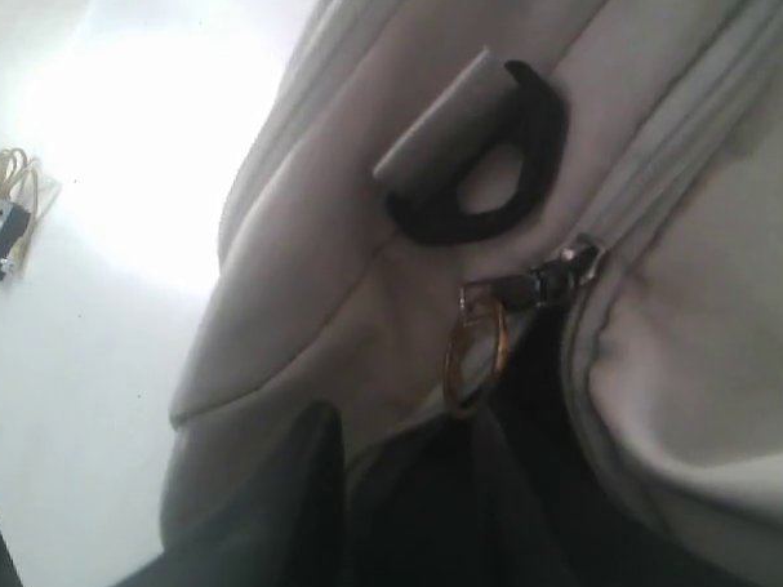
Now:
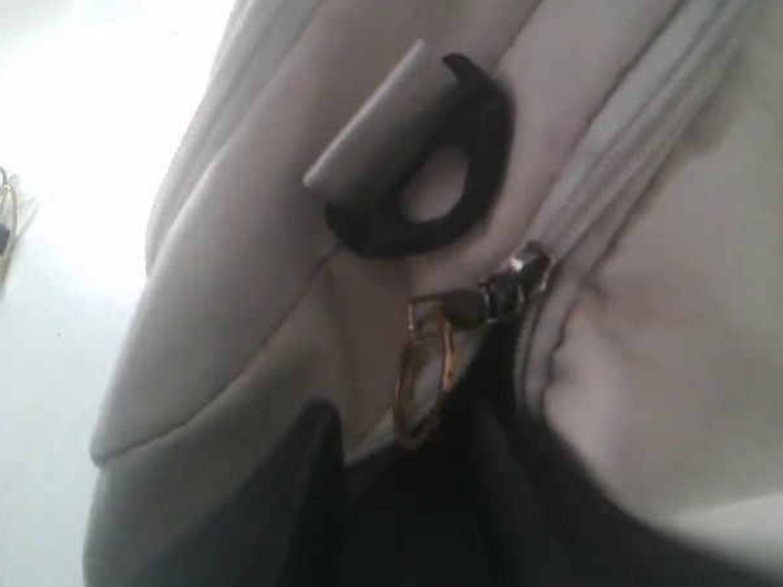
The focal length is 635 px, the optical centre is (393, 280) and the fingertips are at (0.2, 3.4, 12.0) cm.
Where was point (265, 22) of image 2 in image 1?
[347, 23]
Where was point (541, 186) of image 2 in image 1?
[591, 183]
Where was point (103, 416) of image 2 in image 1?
[186, 378]
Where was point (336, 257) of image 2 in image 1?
[392, 243]
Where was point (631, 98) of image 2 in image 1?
[678, 107]
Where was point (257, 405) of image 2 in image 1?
[320, 376]
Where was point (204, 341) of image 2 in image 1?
[277, 315]
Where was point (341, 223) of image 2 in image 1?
[402, 213]
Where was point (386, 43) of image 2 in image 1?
[453, 47]
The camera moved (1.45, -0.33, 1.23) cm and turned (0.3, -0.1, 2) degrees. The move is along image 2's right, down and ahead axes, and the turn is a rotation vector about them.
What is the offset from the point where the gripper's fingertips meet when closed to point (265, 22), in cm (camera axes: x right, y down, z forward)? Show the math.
In image 1: (347, 23)
Lens distortion: small
Without the rotation = (347, 23) rotated by (-0.3, 0.1, -2) degrees = (339, 29)
Disparity in x = 339 − 265 = 74 px
Pixels from centre = 339 − 393 = -54 px
Depth = (focal length × move right − pixels from centre × move ahead) / disparity = (635 × 1.45 − (-54) × 1.23) / 74 = (920.75 − (-66.42)) / 74 = 987.17 / 74 = 13.3 cm
Right of the camera = (x − centre x) × depth / focal length = (265 − 393) × 13.3 / 635 = -2.7 cm
Down from the camera = (y − centre y) × depth / focal length = (22 − 280) × 13.3 / 635 = -5.4 cm
From the fingertips = (right, down, depth) − fingertips = (-2.7, -5.4, 13.3) − (0.2, 3.4, 12.0) = (-2.9, -8.8, 1.3) cm
If I closed now, would that point be between the fingertips? no
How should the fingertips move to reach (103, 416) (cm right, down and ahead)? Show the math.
In image 1: (186, 378)
Lens distortion: small
Without the rotation = (186, 378) rotated by (-0.3, 0.1, -2) degrees = (191, 389)
Disparity in x = 191 − 103 = 88 px
Pixels from centre = 191 − 393 = -202 px
Depth = (focal length × move right − pixels from centre × move ahead) / disparity = (635 × 1.45 − (-202) × 1.23) / 88 = (920.75 − (-248.46)) / 88 = 1169.21 / 88 = 13.3 cm
Right of the camera = (x − centre x) × depth / focal length = (103 − 393) × 13.3 / 635 = -6.1 cm
Down from the camera = (y − centre y) × depth / focal length = (416 − 280) × 13.3 / 635 = 2.8 cm
From the fingertips = (right, down, depth) − fingertips = (-6.1, 2.8, 13.3) − (0.2, 3.4, 12.0) = (-6.3, -0.6, 1.3) cm
If I closed now, would that point be between the fingertips? no
